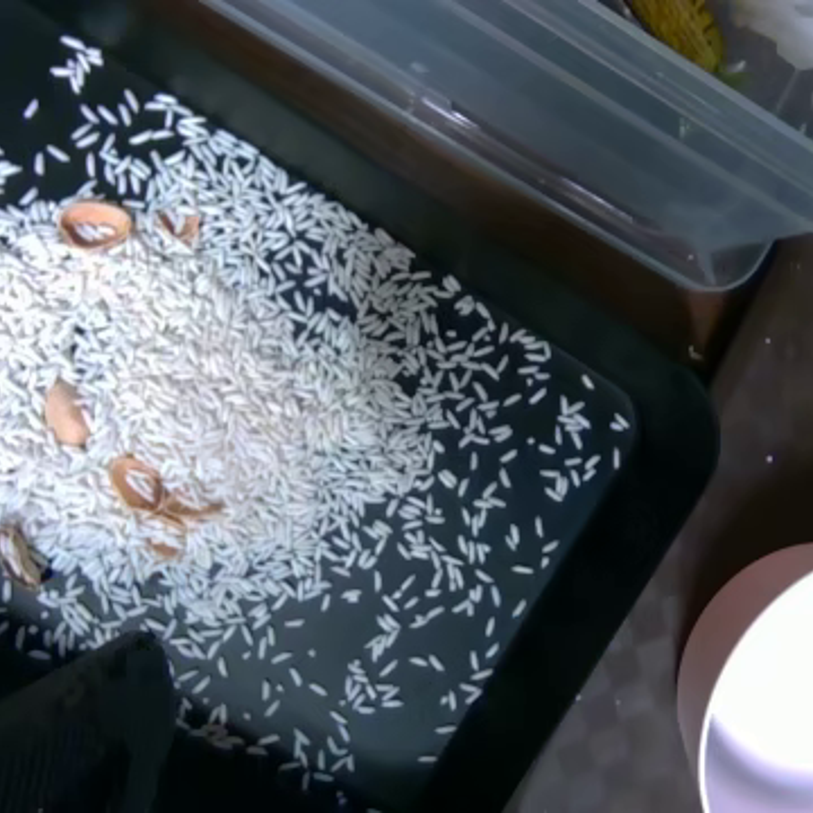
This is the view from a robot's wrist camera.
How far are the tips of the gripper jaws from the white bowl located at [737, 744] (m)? About 0.203 metres.
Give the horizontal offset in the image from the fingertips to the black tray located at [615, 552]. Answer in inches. 1.6 inches to the right.
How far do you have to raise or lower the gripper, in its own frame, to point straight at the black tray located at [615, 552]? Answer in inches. 2.8 inches down.
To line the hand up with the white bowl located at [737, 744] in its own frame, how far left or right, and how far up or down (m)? 0.087 metres to the right; 0.148 metres down.
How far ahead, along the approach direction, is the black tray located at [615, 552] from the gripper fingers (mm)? About 120 millimetres.
